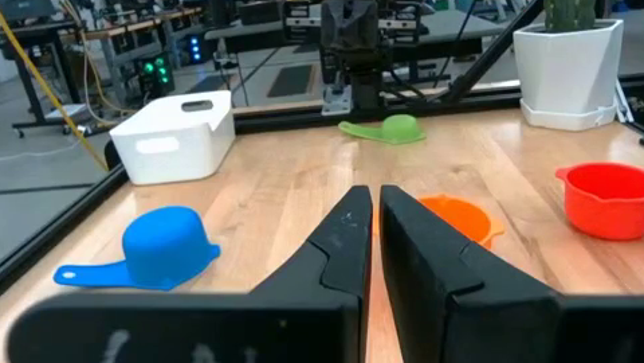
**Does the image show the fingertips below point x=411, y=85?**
Yes.

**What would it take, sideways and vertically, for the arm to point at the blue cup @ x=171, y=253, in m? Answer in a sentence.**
Jog 0.156 meters left and 0.172 meters down.

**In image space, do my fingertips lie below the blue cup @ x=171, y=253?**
No.

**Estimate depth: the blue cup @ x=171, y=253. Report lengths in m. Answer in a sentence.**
Its depth is about 0.385 meters.

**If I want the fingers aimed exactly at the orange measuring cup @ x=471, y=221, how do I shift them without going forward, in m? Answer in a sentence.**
Jog 0.098 meters right and 0.124 meters down.

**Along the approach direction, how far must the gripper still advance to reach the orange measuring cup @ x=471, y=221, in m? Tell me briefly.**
About 0.205 meters.

